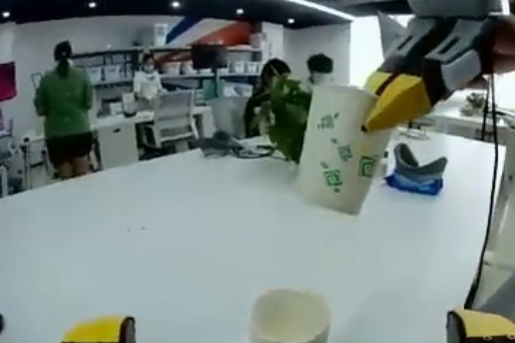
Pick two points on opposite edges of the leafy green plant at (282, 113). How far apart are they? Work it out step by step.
True span ≈ 24.6 cm
Opposite edges: (276, 149), (289, 77)
Apparent span = √((289 - 276)² + (149 - 77)²) = 73 px
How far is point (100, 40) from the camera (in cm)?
398.5
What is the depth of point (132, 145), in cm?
270.1
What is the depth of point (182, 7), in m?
4.925
